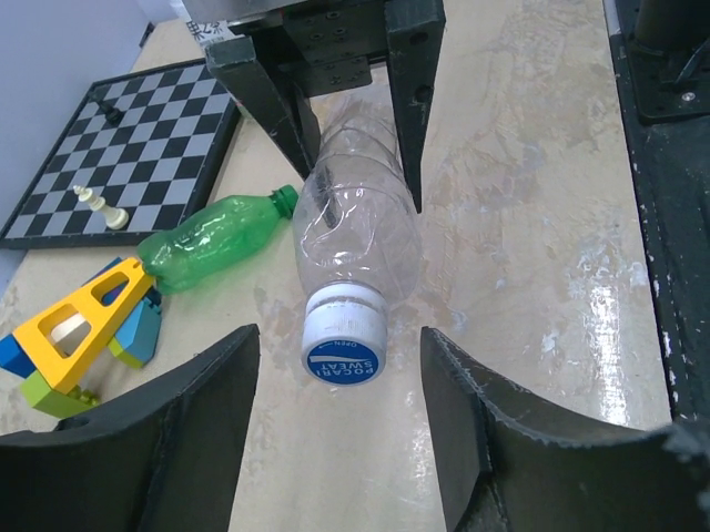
Picture this frame reflected across its horizontal center line. On which side of the green bottle located at column 230, row 229, right or left, does the white cap located at column 344, row 348 land?
(a) left
(b) right
b
Should the camera swing left or right to bring the green bottle located at column 230, row 229 toward the centre of the view?
(a) right
(b) left
b
Which direction should the white cap located at column 344, row 348 be pushed, away from the camera or toward the camera, so it ends up the same distance from the lens as the green bottle located at column 230, row 229?
(a) toward the camera
(b) away from the camera
b
Would the green bottle located at column 230, row 229 need a longer hook than the white cap located at column 344, row 348 to pull it in to the camera?
(a) no
(b) yes
b
